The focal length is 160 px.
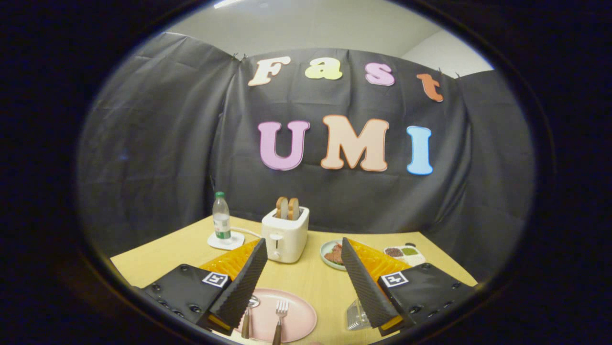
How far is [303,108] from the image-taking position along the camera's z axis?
0.794 m

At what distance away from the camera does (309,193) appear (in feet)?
2.679

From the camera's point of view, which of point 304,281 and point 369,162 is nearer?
point 304,281

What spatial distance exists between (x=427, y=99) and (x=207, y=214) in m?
1.716

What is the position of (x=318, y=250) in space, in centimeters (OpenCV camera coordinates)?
(3.4, 31.9, 54.5)

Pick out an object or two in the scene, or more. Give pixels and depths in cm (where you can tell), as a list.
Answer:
- white divided tray (405, 253): 46.1 cm
- spoon (248, 314)
- clear water bottle (221, 216)
- white coaster (225, 241): 48.5 cm
- pink plate (291, 316)
- white toaster (285, 235): 42.4 cm

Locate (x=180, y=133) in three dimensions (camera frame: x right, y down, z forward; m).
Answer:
(-0.791, -0.313, 0.671)

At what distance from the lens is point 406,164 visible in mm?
724

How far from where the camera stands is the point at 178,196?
0.697m

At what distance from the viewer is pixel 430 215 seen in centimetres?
70.1

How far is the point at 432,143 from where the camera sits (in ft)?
2.225

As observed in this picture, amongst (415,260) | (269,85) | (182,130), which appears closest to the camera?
(415,260)

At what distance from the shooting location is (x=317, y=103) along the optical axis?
0.780 meters

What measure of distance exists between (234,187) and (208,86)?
860mm

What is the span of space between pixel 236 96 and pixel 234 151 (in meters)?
0.463

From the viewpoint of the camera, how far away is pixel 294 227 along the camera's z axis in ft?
1.411

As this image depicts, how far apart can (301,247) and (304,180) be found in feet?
1.360

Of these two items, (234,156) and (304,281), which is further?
(234,156)
